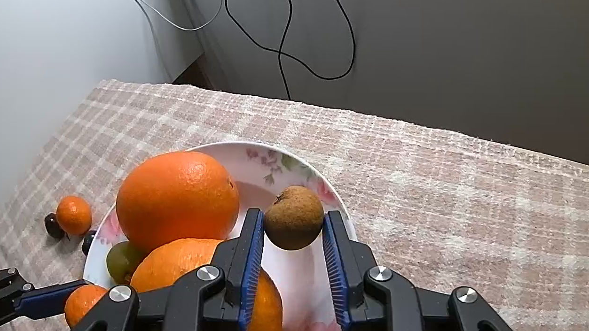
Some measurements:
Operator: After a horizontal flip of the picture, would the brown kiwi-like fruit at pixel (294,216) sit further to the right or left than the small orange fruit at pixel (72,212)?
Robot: left
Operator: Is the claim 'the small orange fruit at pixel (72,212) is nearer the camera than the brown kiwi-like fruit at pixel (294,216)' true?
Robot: no
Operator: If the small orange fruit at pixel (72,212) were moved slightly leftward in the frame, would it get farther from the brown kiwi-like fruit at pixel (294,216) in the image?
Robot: yes
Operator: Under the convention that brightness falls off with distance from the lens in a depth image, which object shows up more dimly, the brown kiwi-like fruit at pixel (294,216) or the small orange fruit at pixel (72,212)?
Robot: the small orange fruit
